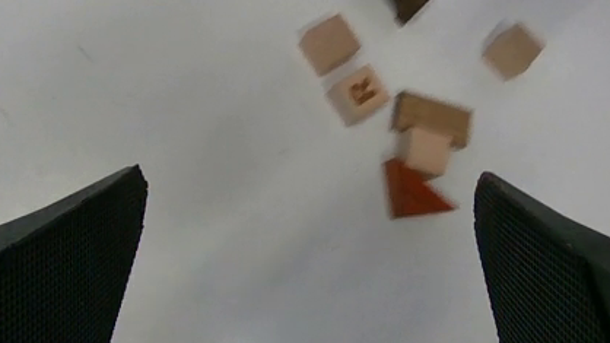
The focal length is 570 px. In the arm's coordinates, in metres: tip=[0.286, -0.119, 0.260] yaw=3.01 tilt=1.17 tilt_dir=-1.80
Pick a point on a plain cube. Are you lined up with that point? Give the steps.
Plain cube: pixel (329, 44)
Going straight down, the gripper lands at: (232, 239)
Offset right in the image ≈ 0.058 m
Offset up in the image ≈ 0.138 m
Image right, in the arm's axes = (cos(yaw), sin(yaw)) = (cos(3.01), sin(3.01)) = (-0.991, 0.131)
Image up, in the arm's axes = (-sin(yaw), cos(yaw)) = (-0.131, -0.991)
Move = offset right × image right + offset up × image up = 0.058 × (-0.991, 0.131) + 0.138 × (-0.131, -0.991) = (-0.076, -0.129) m
Target = tip + move = (0.286, -0.119) + (-0.076, -0.129) = (0.210, -0.248) m
Length of the move = √((-0.076)² + (-0.129)²) = 0.150 m
Lined up (within 0.02 m)? 0.150 ≥ 0.02, so no
